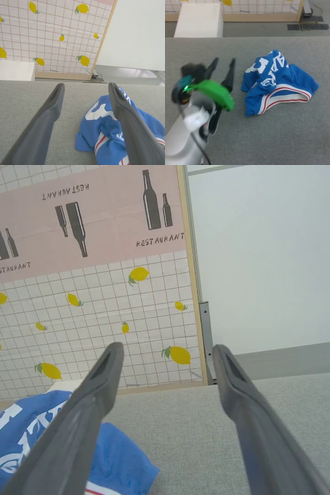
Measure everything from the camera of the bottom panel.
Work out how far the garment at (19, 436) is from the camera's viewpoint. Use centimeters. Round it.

roughly 25 cm

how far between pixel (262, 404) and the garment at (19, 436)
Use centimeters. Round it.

roughly 28 cm

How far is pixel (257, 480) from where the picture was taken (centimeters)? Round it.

roughly 6 cm

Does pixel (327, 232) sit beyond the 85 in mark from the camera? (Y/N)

N

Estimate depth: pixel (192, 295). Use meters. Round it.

roughly 0.84 m

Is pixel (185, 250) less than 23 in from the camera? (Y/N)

N

